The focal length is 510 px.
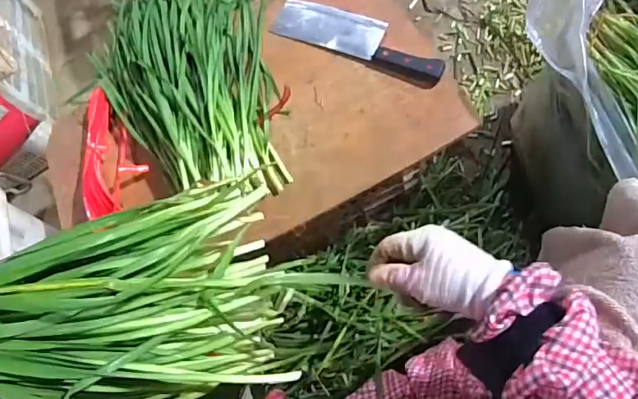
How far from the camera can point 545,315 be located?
37.4 centimetres

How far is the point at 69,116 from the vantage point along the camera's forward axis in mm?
817

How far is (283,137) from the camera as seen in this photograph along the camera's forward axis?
0.677 m

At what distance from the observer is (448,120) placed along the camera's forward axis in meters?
0.641

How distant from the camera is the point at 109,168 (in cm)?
72.8

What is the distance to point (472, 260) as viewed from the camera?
1.322 feet

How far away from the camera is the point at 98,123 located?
737mm

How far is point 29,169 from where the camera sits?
1.073 meters

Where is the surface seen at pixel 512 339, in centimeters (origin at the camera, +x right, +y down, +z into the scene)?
(16.4, 11.5, 38.7)

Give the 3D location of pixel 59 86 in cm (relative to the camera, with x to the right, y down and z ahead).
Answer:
(-68.6, -30.0, 119.9)

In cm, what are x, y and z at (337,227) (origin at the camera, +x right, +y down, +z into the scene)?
(3.2, 4.6, 85.3)

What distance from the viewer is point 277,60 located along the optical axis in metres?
0.719
